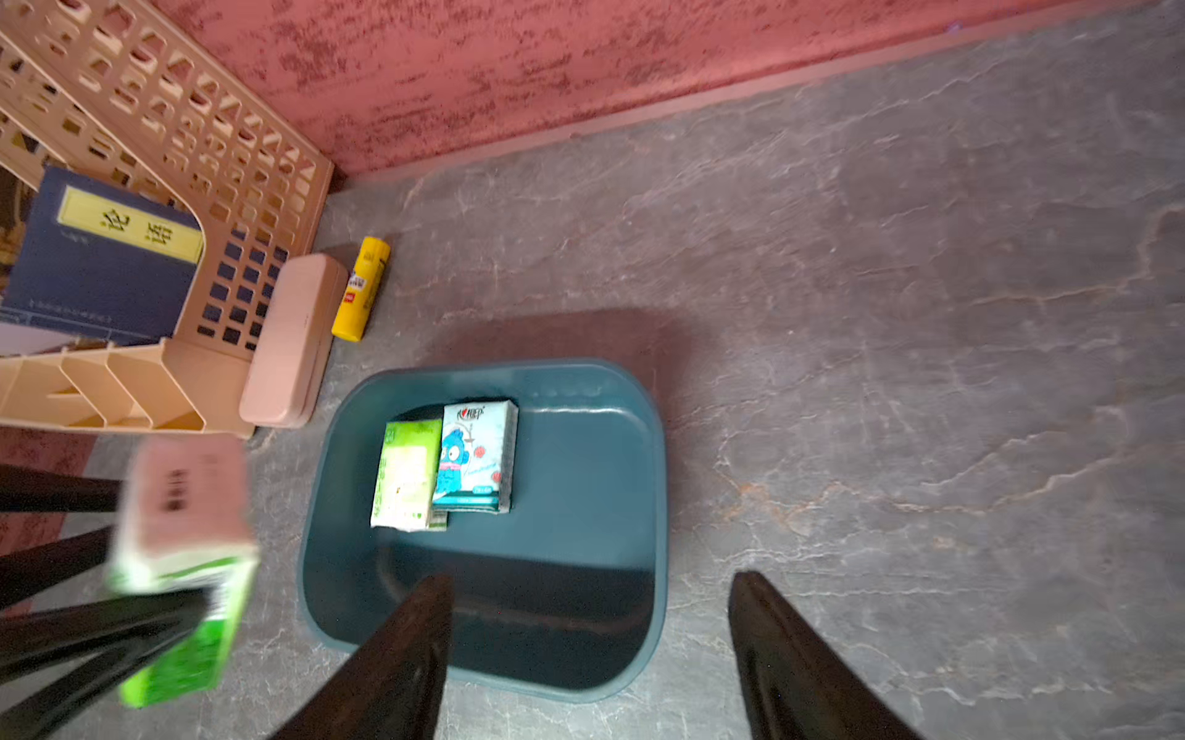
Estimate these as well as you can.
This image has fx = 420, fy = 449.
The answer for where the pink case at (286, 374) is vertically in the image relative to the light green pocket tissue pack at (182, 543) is up.
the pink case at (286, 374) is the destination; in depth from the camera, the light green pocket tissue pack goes farther
